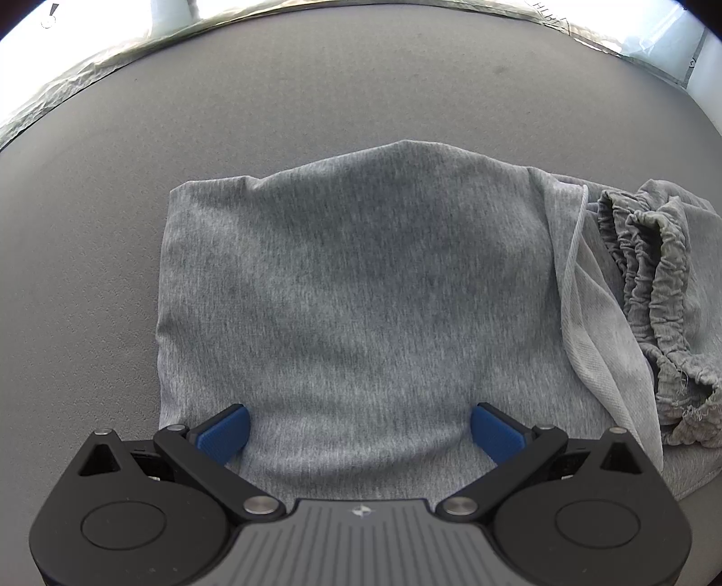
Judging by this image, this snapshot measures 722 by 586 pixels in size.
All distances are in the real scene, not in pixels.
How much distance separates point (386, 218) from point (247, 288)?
6.9 centimetres

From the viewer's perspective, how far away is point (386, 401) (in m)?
0.134

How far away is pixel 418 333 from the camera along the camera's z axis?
14.1 cm

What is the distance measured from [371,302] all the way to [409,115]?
0.512 feet

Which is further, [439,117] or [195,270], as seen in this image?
[439,117]

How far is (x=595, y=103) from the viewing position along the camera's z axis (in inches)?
9.34

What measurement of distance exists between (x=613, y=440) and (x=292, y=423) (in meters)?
0.118

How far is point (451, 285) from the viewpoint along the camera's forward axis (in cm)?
14.2

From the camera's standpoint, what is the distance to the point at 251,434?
132mm

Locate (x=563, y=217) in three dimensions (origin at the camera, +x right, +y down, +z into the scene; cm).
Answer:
(10.1, -5.4, 13.6)

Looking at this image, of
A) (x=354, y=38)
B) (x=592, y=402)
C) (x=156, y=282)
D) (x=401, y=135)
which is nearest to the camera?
(x=592, y=402)

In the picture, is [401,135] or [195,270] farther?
[401,135]

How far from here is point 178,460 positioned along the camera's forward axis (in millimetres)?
72

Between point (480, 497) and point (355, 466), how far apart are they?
0.073m

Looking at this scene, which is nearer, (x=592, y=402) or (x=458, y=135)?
(x=592, y=402)

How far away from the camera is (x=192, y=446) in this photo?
80mm

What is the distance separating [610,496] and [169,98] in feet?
1.236

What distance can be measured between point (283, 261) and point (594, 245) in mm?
168

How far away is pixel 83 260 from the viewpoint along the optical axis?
16.8 centimetres

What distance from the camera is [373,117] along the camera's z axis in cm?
20.1

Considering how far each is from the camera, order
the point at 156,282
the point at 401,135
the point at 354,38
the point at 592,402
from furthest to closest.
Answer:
the point at 354,38, the point at 401,135, the point at 156,282, the point at 592,402

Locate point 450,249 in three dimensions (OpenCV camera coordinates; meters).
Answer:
(0.040, -0.034, 0.142)

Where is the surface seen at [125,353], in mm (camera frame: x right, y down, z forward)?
(-128, 15, 150)
